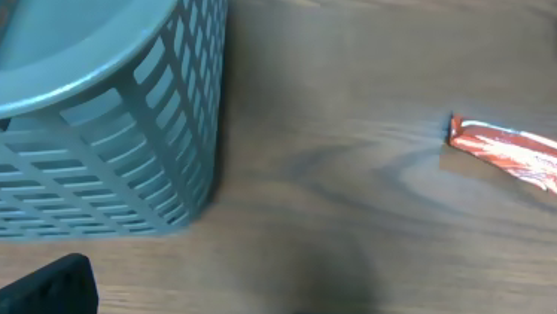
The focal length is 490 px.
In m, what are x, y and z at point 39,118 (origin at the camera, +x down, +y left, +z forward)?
(-0.018, 0.108, 0.229)

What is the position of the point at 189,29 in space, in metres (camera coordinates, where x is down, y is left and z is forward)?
(-0.079, 0.054, 0.296)

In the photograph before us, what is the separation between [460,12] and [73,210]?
44.0cm

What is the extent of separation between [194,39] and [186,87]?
0.130 ft

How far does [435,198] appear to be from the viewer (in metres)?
0.432

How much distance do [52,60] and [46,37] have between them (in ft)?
1.345

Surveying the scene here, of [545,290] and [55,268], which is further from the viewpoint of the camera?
[545,290]

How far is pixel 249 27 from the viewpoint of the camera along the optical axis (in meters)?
0.542

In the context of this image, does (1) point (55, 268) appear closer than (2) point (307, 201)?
Yes

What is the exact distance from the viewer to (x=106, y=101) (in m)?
0.250

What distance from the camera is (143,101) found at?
252 mm

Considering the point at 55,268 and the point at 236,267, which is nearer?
the point at 55,268

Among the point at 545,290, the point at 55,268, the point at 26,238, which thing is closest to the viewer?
the point at 55,268

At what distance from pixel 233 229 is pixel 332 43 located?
0.228m

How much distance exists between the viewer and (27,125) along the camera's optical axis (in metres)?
0.245

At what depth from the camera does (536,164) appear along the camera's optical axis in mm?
405

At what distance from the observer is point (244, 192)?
452 millimetres

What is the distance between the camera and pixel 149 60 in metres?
0.257

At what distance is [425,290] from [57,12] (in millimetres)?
499

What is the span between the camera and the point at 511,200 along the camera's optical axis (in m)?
0.423

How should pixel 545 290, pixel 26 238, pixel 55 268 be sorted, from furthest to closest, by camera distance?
1. pixel 26 238
2. pixel 545 290
3. pixel 55 268

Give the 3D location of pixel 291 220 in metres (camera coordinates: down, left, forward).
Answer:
(0.056, -0.012, 0.436)

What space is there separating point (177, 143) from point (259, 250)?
0.505ft
